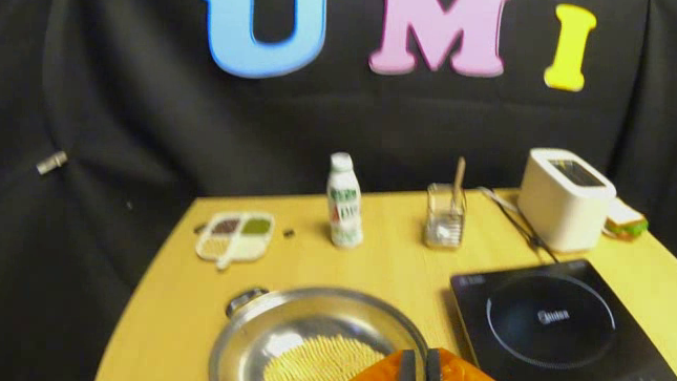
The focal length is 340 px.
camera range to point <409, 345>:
37.1 cm
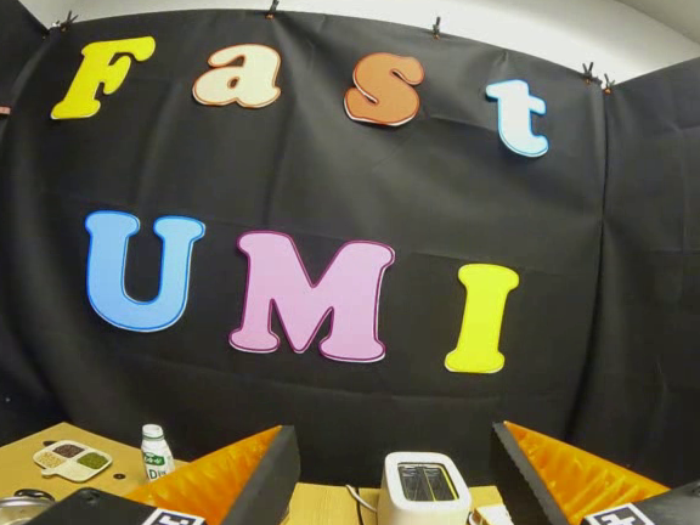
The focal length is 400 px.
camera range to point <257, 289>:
91.0 cm
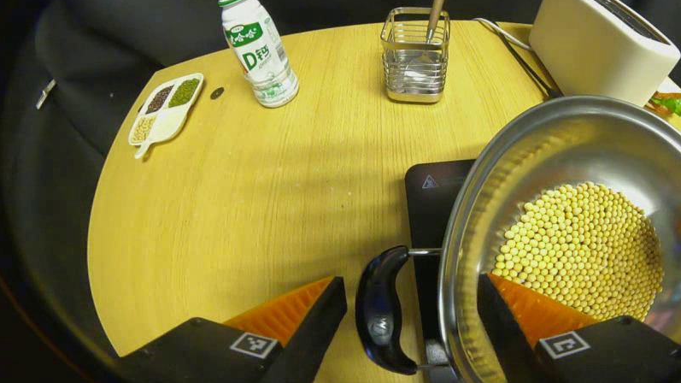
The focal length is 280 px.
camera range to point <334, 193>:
28.6 cm
